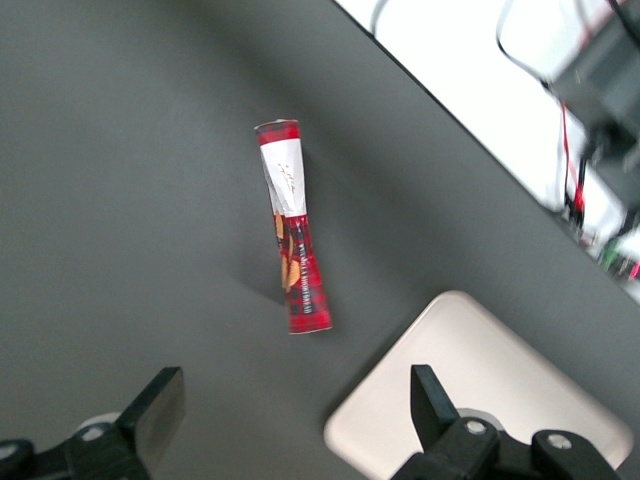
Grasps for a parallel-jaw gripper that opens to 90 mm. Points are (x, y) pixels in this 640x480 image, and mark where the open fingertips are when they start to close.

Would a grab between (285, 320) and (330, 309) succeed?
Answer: No

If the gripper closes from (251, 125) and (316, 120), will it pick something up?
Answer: No

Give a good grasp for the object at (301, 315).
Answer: [[270, 232], [317, 225]]

